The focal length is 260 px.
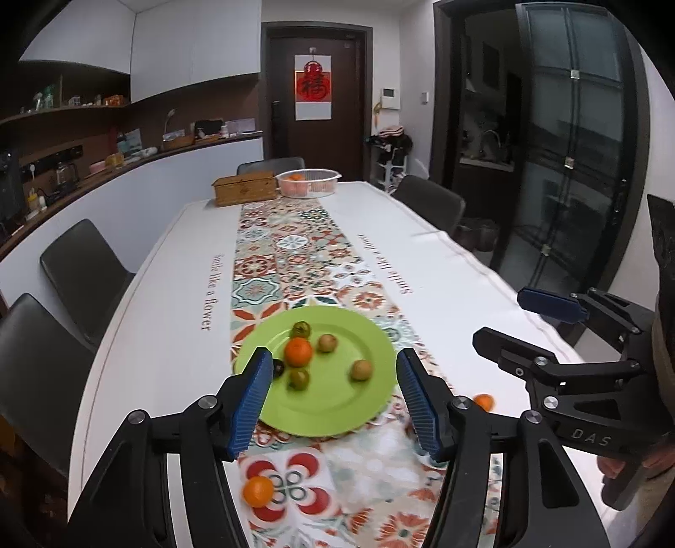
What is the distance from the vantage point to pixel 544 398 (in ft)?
0.248

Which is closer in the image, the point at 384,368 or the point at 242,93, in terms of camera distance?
the point at 384,368

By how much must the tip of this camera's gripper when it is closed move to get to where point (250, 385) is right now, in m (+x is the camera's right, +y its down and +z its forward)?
(-0.034, 0.005, -0.035)

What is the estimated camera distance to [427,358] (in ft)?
1.174

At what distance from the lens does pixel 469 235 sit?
203.5 centimetres

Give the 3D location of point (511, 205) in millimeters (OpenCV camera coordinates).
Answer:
(1041, -479, 1214)

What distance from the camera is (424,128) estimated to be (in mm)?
1708

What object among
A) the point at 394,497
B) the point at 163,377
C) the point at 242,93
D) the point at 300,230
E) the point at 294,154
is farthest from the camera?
the point at 294,154

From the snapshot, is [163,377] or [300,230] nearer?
[163,377]

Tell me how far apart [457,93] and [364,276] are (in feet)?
6.160

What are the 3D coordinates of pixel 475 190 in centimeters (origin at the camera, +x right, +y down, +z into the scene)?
(127.8, -87.4, 198.6)

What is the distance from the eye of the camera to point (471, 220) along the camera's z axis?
6.991 ft

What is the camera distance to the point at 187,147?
1.495 m

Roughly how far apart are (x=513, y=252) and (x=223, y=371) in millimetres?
1604

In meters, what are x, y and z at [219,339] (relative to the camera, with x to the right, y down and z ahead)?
(-0.188, 0.086, 0.389)

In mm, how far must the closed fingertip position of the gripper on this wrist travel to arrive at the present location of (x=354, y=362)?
208

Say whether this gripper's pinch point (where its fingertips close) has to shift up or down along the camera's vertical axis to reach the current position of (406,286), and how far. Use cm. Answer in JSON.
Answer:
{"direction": "up", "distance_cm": 3.5}

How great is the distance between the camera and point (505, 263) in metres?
1.380

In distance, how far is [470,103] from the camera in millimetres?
1934

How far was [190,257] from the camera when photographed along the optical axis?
24.17 inches

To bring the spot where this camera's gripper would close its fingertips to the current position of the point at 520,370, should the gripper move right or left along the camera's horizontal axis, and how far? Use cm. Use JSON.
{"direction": "right", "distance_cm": 9.5}

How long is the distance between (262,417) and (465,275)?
50.5cm

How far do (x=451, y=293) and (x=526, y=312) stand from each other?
0.175 metres

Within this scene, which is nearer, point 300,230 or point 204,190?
point 300,230

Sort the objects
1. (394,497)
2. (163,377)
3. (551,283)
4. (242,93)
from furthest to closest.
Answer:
(242,93) > (551,283) > (163,377) > (394,497)

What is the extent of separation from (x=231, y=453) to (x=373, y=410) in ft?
0.793

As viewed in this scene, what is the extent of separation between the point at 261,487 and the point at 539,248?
5.146ft
